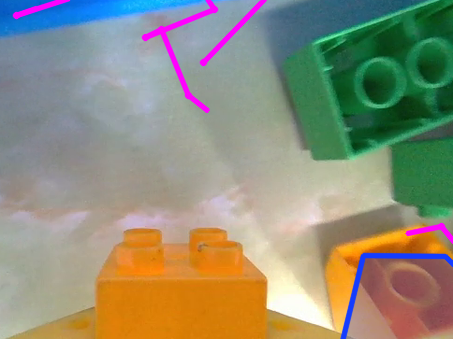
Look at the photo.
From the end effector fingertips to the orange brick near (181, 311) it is 1.1 inches.
